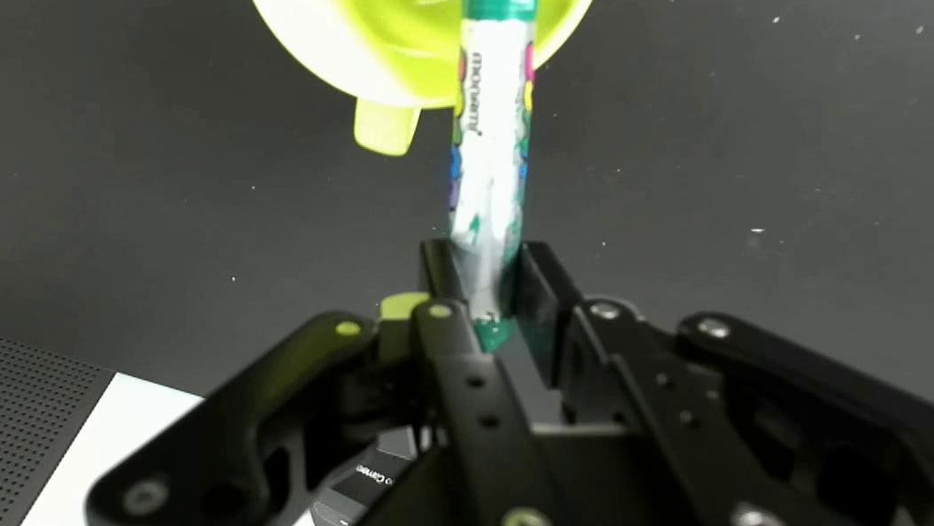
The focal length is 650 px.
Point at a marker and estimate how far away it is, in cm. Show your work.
Pixel: (485, 226)
Edges: (455, 115), (530, 120)
Span in pixels = sqrt((530 - 455)**2 + (120 - 115)**2) = 75 px
Physical span ~ 1.8 cm
Depth = focal length * physical span / span in pixels = 650 * 1.8 / 75 = 15.6 cm
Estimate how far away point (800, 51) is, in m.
0.232
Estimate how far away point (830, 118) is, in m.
0.245
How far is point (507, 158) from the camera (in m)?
0.153
